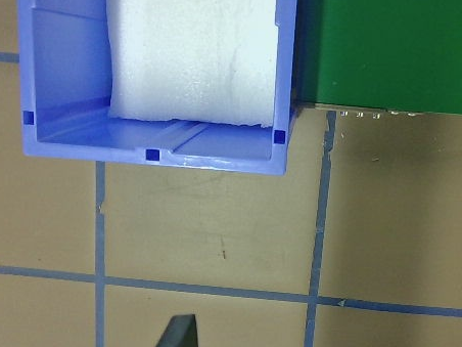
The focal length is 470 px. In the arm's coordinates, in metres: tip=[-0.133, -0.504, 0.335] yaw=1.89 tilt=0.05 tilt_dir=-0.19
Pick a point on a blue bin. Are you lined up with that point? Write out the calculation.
Blue bin: pixel (58, 61)
Spot straight below the gripper: (323, 157)
Offset right in the picture ≈ -0.212 m
Offset up in the picture ≈ 0.100 m
Picture right, in the arm's axes = (cos(yaw), sin(yaw)) = (cos(1.89), sin(1.89)) = (-0.314, 0.949)
Picture up, in the arm's axes = (-sin(yaw), cos(yaw)) = (-0.949, -0.314)
Move = offset right × picture right + offset up × picture up = -0.212 × (-0.314, 0.949) + 0.100 × (-0.949, -0.314) = (-0.028, -0.233) m
Goal = tip + move = (-0.133, -0.504) + (-0.028, -0.233) = (-0.161, -0.737) m
Length of the move = √((-0.028)² + (-0.233)²) = 0.235 m
Lined up (within 0.02 m)? 0.235 ≥ 0.02, so no
